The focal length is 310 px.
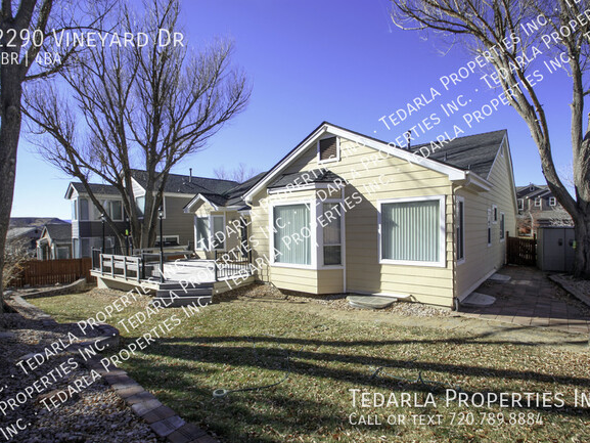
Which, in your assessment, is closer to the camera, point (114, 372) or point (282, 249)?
point (114, 372)

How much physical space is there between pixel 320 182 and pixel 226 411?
20.0 ft

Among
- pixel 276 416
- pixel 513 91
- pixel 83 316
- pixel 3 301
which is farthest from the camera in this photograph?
pixel 513 91

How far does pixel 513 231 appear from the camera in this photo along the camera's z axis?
17319 millimetres

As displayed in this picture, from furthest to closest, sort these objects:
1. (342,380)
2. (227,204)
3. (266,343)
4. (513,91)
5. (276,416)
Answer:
(227,204) → (513,91) → (266,343) → (342,380) → (276,416)

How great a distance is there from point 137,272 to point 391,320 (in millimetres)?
8396

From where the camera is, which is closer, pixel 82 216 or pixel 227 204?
pixel 227 204

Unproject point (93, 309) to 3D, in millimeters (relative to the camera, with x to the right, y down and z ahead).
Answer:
(-5963, 2607, 9364)

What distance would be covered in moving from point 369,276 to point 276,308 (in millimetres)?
2584

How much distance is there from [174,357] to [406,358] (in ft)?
11.5

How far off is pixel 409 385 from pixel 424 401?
0.36 m

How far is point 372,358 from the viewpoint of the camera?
450cm

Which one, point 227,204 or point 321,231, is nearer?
point 321,231

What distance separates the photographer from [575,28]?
8.93 metres

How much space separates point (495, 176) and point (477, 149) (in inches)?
49.2

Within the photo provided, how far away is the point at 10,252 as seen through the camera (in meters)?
15.0

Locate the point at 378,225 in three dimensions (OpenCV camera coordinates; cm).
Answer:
(218, 10, 801)

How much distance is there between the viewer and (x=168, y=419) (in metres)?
2.94

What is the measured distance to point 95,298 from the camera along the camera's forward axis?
1172 centimetres

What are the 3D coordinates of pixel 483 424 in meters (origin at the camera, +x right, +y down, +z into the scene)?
(1.80, 1.94, 2.94)

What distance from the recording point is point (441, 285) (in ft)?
23.2

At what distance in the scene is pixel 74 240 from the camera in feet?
74.0

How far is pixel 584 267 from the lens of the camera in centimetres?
936
